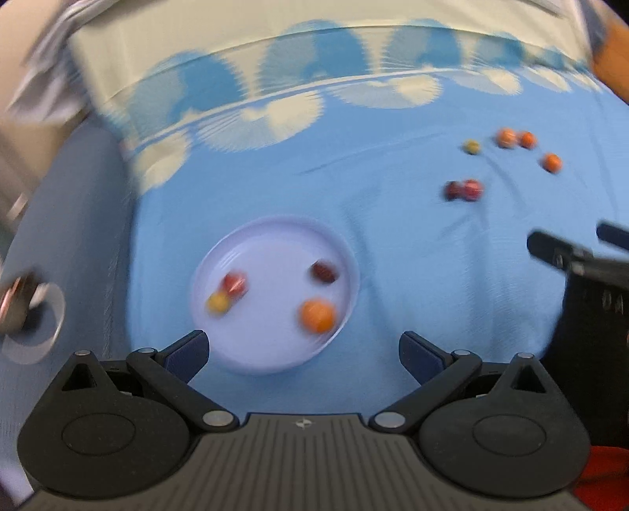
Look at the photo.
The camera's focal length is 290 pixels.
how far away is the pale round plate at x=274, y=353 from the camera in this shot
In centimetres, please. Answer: 30.3 centimetres
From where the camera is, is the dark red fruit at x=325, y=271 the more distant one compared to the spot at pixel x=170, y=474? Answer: yes
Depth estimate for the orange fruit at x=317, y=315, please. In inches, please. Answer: 11.6 inches
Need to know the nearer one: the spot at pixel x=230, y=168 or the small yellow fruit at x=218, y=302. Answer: the small yellow fruit at x=218, y=302
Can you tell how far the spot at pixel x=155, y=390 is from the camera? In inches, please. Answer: 2.7 inches
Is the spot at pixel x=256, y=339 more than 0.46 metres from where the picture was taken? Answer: no
